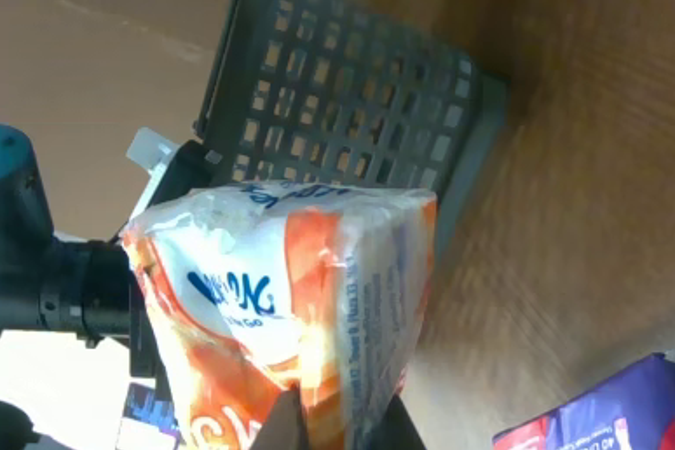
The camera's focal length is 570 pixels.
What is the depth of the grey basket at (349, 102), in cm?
56.4
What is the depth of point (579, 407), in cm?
26.4
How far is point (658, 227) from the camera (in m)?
0.33
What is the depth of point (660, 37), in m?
0.37
